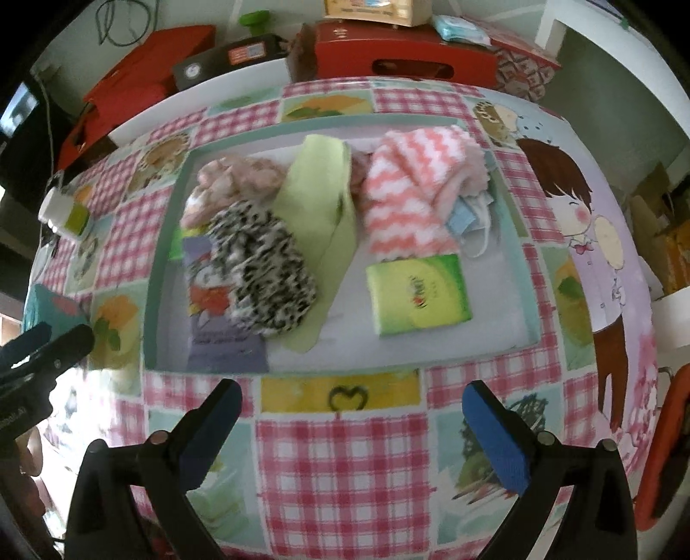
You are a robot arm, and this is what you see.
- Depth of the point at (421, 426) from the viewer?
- 0.164 m
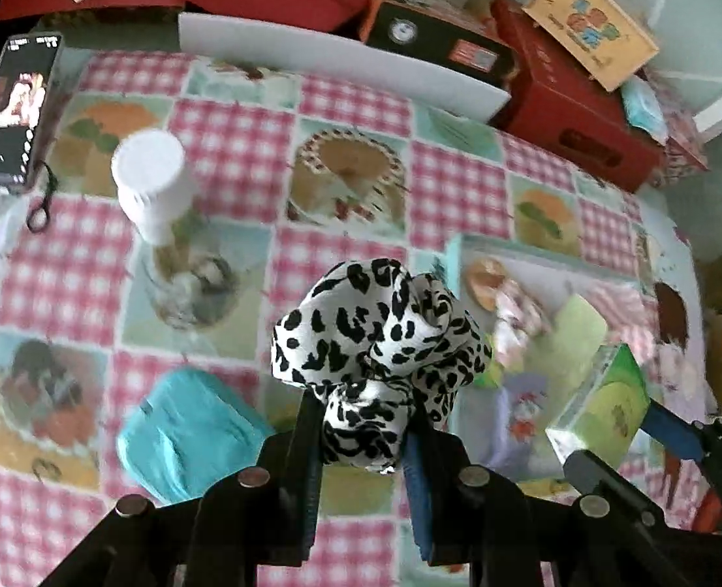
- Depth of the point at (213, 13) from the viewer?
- 0.343 m
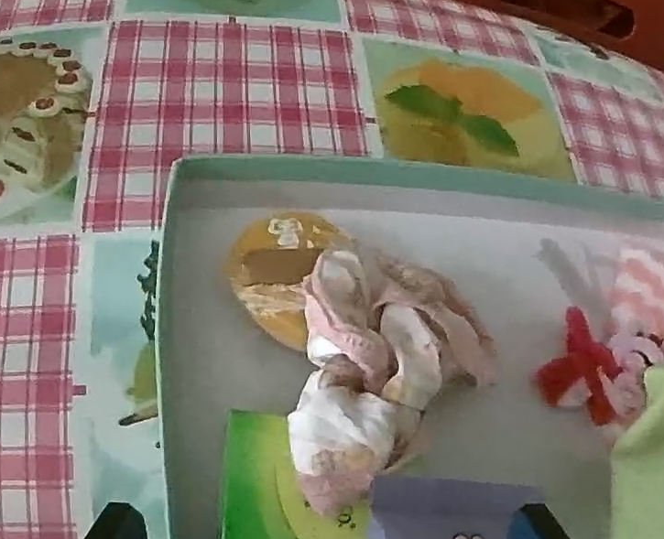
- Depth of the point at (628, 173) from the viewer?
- 0.300 m
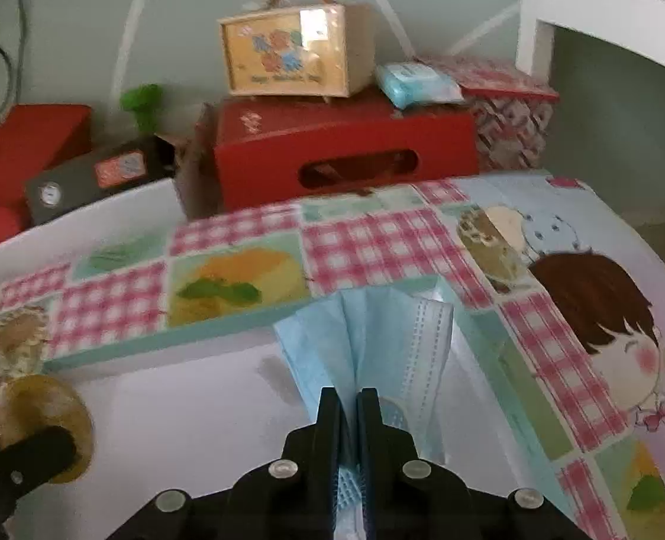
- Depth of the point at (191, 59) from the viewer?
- 0.518 m
